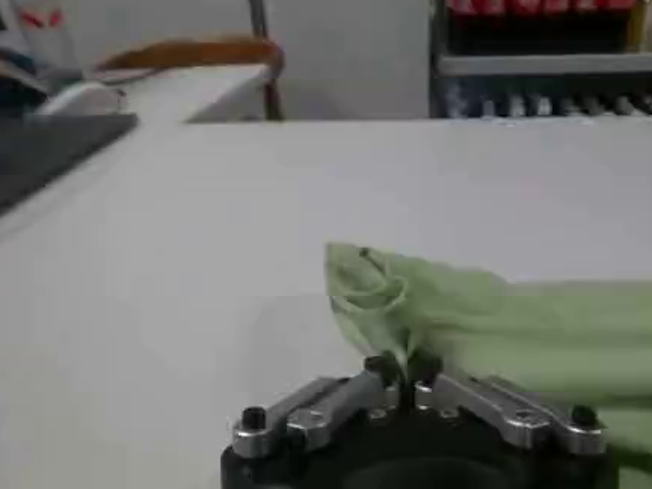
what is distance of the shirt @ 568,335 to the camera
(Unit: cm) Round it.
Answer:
24 centimeters.
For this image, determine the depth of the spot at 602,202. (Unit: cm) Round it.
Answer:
36 centimeters.
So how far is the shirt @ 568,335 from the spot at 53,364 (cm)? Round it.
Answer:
27 centimeters.
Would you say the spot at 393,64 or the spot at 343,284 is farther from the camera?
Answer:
The spot at 393,64.
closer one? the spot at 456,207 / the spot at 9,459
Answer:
The spot at 9,459.
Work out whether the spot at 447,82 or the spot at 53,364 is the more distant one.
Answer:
The spot at 447,82.
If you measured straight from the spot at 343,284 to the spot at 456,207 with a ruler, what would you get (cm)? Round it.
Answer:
14 centimeters.
